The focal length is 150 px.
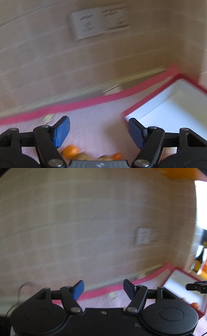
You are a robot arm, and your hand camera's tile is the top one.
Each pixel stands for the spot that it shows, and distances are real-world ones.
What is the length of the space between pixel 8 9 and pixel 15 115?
38.3cm

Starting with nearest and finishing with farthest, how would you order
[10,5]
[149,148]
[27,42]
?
[149,148]
[10,5]
[27,42]

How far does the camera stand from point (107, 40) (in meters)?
0.454

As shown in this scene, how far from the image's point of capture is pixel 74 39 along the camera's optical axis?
0.427 meters

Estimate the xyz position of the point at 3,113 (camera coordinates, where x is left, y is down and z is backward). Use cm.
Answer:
(40.9, 12.2, -49.6)

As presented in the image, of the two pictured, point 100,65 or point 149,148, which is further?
point 100,65

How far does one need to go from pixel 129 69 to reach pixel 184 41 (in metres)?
0.223

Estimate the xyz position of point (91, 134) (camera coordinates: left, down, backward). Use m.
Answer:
(0.033, 0.143, -0.398)

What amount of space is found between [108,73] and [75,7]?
253mm

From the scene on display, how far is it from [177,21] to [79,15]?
0.307 meters

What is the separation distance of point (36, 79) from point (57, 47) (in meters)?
0.137

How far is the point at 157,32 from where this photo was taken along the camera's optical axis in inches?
18.73

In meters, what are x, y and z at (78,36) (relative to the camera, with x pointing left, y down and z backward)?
(0.074, -0.142, -0.424)

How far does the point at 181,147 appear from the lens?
6.5 cm

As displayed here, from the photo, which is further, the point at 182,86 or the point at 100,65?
the point at 100,65

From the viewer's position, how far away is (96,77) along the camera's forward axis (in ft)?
1.717

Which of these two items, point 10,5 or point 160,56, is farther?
point 160,56

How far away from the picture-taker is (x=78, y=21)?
396mm

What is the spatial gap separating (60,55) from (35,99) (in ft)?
0.663

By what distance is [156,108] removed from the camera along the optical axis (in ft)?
1.376

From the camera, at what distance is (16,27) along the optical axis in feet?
1.172

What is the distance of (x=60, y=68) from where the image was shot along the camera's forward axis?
47.0cm

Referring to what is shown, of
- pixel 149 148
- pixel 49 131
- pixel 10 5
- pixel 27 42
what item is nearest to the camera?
pixel 149 148
